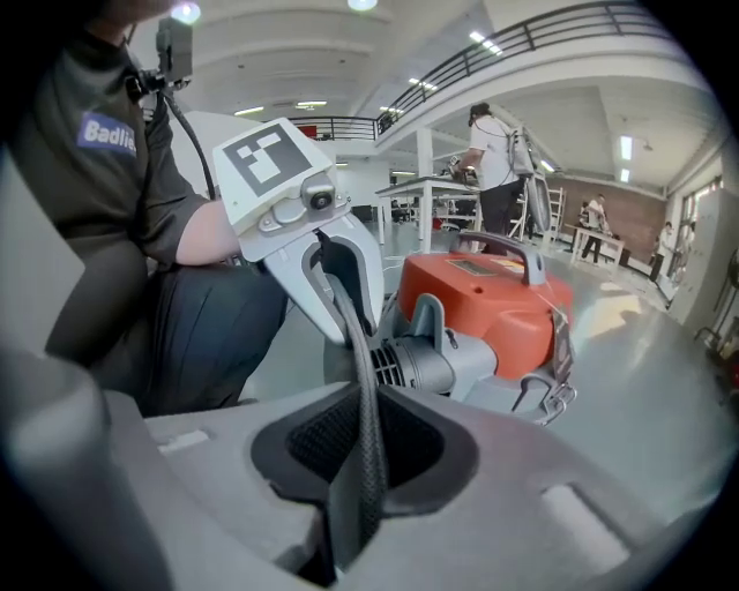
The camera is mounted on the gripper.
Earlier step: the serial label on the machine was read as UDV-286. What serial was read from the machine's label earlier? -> The serial read from the label was UDV-286.
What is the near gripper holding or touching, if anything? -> A dark braided cable or strap
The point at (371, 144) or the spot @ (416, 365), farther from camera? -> the point at (371, 144)
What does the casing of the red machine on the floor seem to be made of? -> It seems to be made of hard plastic.
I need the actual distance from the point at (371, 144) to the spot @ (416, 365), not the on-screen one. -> 259 inches
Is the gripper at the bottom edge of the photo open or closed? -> Mostly closed
